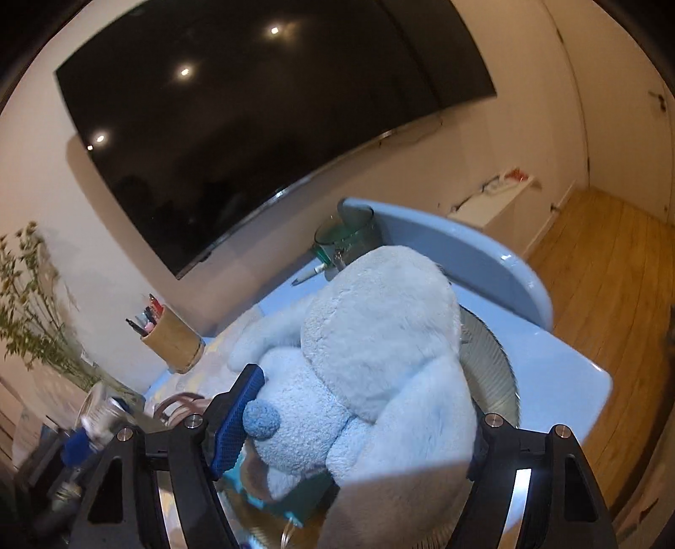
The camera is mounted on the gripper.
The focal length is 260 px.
distance camera the point at (256, 377)
Give it in inches.
3.7
distance camera the point at (215, 288)
Give it in inches.
20.2
distance camera the point at (313, 229)
Give it in inches.
22.1
distance camera the point at (216, 363)
Give it in inches.
16.5
distance camera the point at (405, 226)
Give it in inches.
14.0
distance camera the point at (137, 182)
Give it in inches.
11.1
How far would I have to move to get from the point at (216, 363) to the point at (256, 377) in a straight line in inches?
15.2
